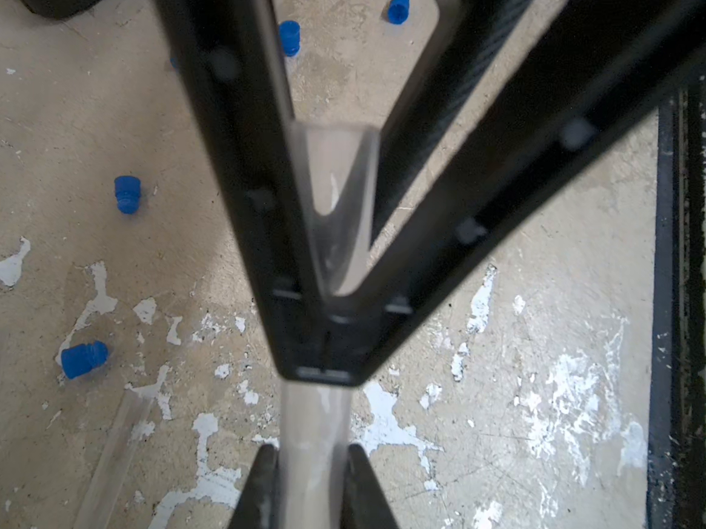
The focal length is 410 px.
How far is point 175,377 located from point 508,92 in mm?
225

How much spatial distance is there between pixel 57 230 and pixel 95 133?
7.4cm

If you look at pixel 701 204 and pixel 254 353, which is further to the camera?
pixel 701 204

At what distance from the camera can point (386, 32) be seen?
31.6 centimetres

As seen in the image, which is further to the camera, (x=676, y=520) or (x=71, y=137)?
(x=71, y=137)

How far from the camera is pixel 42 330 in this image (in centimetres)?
22.9

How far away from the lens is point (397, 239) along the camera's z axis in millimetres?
61

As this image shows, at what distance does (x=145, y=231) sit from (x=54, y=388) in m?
0.099

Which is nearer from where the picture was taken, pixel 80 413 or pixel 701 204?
pixel 80 413

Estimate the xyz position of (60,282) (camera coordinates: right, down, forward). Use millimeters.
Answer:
(-184, 10, 239)

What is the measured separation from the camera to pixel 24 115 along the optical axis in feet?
0.910

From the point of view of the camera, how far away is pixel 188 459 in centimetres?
21.3

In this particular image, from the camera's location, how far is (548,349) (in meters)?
0.244

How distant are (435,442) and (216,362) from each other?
125 millimetres

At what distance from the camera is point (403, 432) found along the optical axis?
225 mm

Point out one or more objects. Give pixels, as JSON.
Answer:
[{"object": "test tube", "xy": [313, 414]}]

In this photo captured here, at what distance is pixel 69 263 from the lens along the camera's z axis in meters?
0.243

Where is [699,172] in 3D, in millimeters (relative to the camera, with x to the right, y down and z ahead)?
(220, -57, 285)
